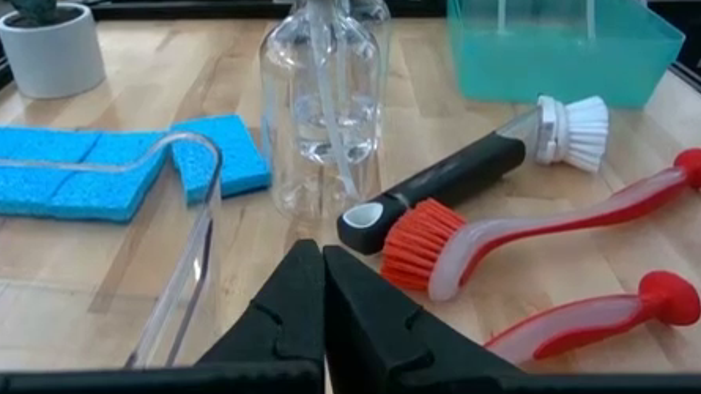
Sideways move to line up with the blue sponge near (x=246, y=177), please. Answer in a sentence.
The lateral move that lines the hand up with the blue sponge near (x=246, y=177) is 3.7 cm to the left.

Test item: indicate whether the brush handle near (x=641, y=197) is located left or right of the gripper. Answer in a sentence.
With respect to the fingers, the brush handle near (x=641, y=197) is located on the right.

Compute the depth of the red-handled brush near (x=438, y=248) in camera coordinates. Answer in a sentence.
In this image, the depth of the red-handled brush near (x=438, y=248) is roughly 31.4 cm.

L/R offset to the red-handled brush near (x=438, y=248) from the tips? Answer in a sentence.
Centering the tool tip on the red-handled brush near (x=438, y=248) calls for a sideways translation of 8.7 cm to the right.

